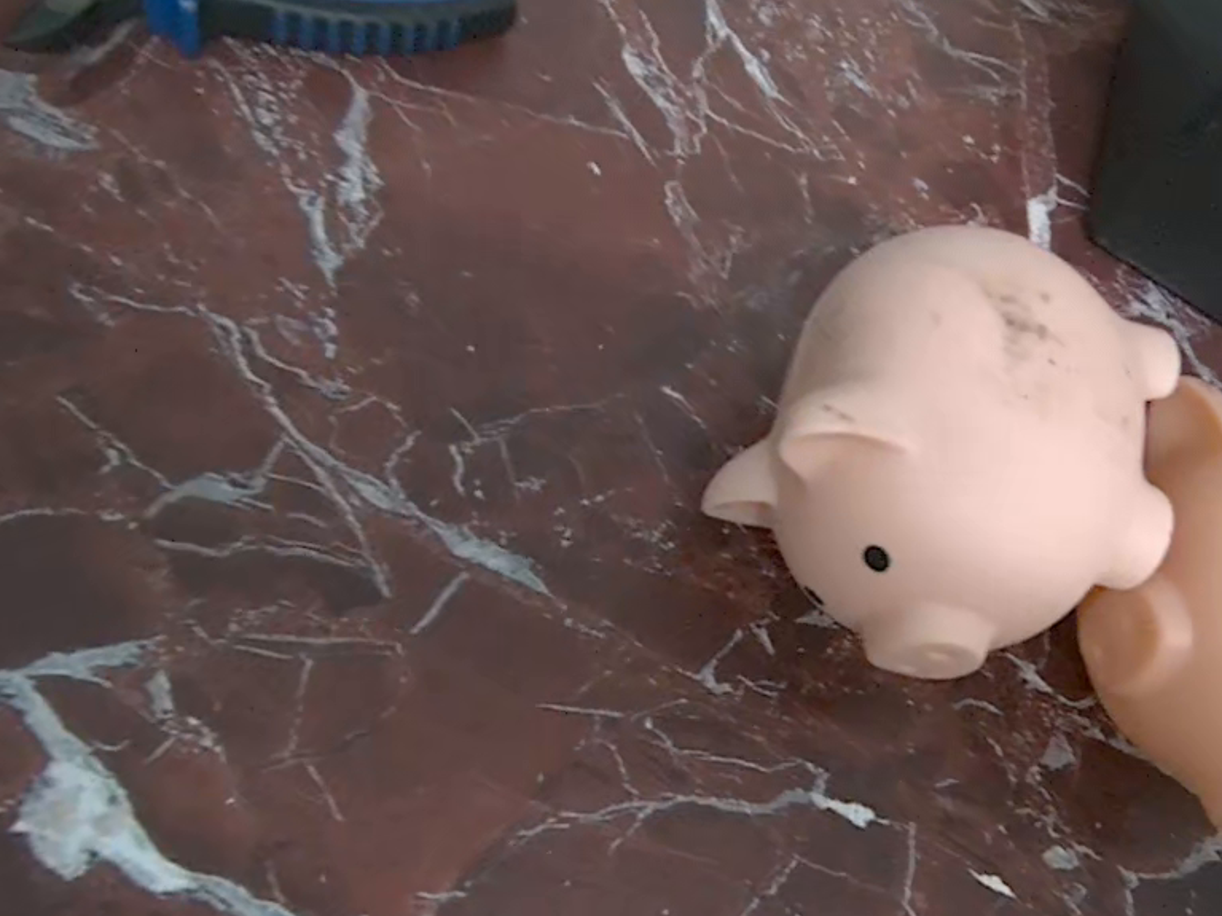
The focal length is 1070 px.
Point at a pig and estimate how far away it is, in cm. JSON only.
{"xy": [950, 491], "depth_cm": 26.0}
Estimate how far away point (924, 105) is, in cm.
43.4
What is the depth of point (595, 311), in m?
0.343
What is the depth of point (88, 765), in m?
0.251
